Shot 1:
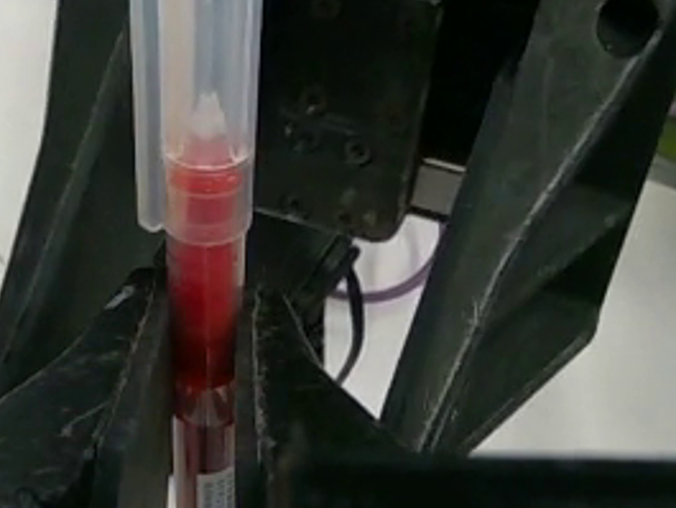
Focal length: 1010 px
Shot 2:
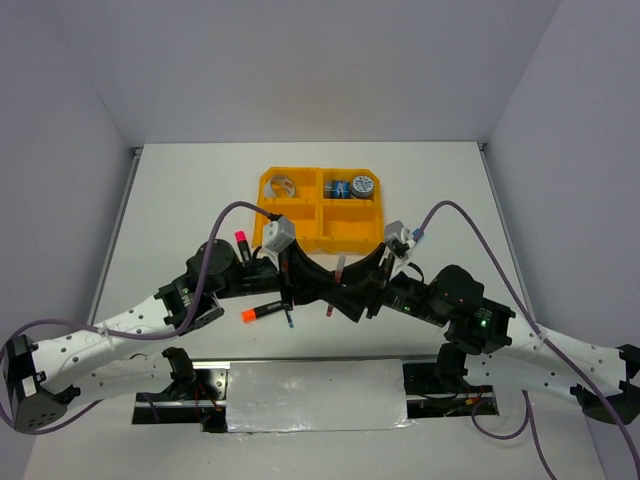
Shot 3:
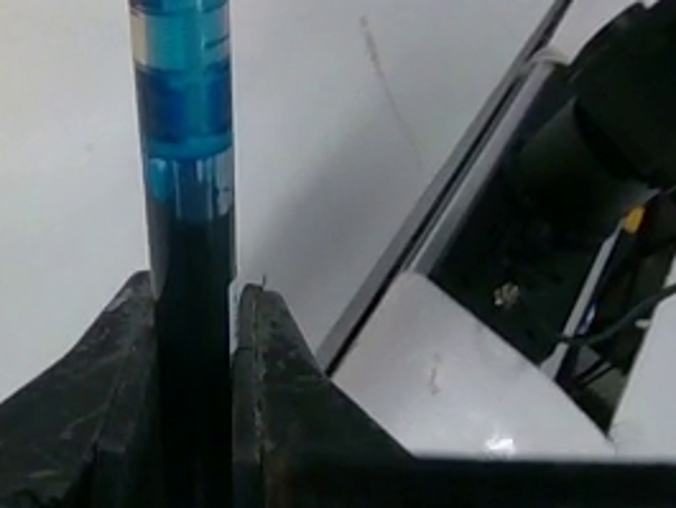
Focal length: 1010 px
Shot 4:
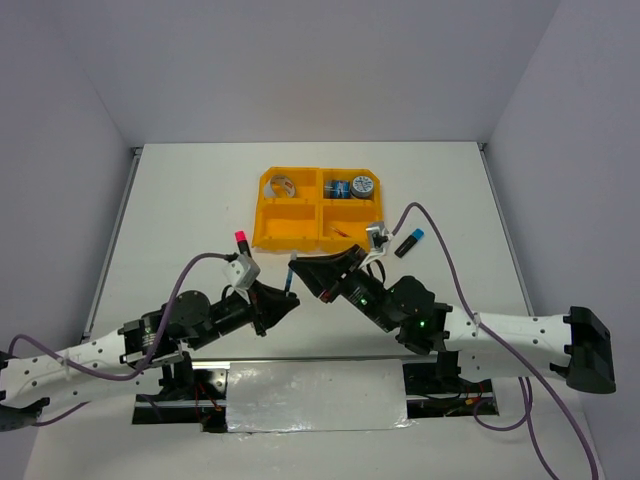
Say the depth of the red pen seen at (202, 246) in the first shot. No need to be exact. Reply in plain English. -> Around 5 in.
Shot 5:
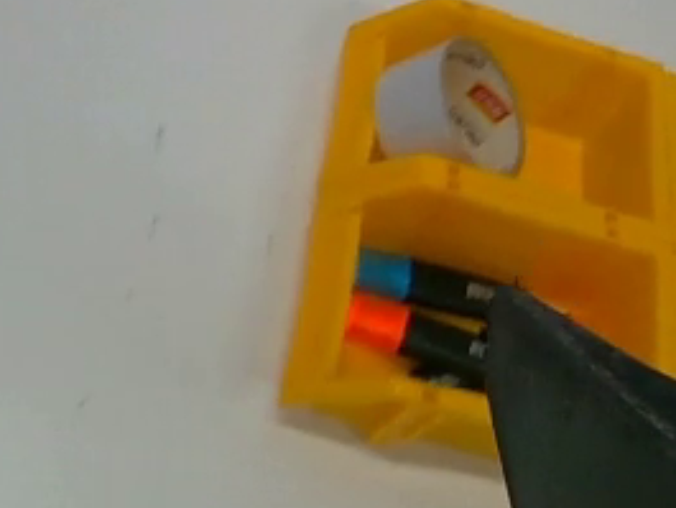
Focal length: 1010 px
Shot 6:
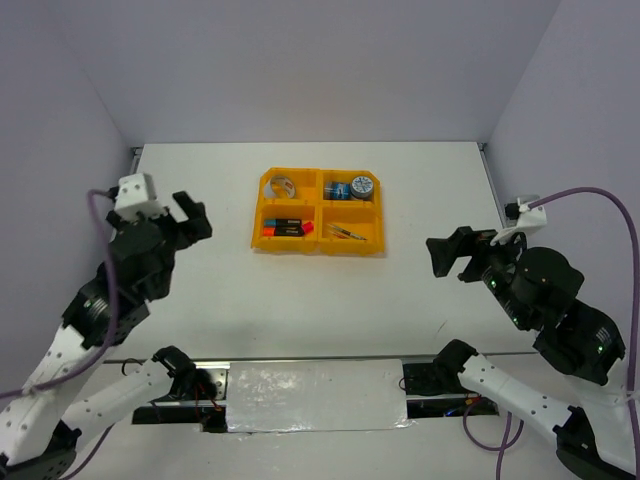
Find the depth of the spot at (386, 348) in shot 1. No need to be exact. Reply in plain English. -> The depth is 25 in.
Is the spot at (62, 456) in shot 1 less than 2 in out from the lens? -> No.
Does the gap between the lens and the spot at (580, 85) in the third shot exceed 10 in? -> Yes.
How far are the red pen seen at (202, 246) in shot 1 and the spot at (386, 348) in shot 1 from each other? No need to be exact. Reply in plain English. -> ~20 in
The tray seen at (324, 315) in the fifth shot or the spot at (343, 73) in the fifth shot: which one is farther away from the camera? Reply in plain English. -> That would be the spot at (343, 73) in the fifth shot.
